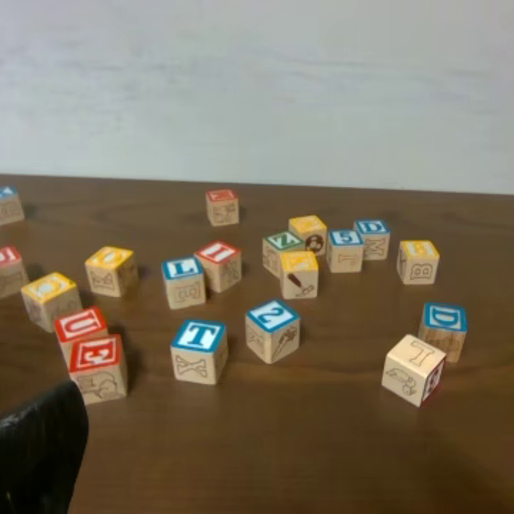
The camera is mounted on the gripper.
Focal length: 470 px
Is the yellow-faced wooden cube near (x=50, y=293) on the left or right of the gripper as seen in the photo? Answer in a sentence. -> Relative to the end effector, the yellow-faced wooden cube near (x=50, y=293) falls on the left.
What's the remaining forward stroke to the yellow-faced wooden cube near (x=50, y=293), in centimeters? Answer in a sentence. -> Counting only the direction the gripper points, the yellow-faced wooden cube near (x=50, y=293) is ahead of the jaw tips by 23.0 cm.
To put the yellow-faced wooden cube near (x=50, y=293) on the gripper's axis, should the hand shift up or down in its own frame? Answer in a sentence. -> In the gripper's frame, pointing straight at the yellow-faced wooden cube near (x=50, y=293) requires the gripper to move down.
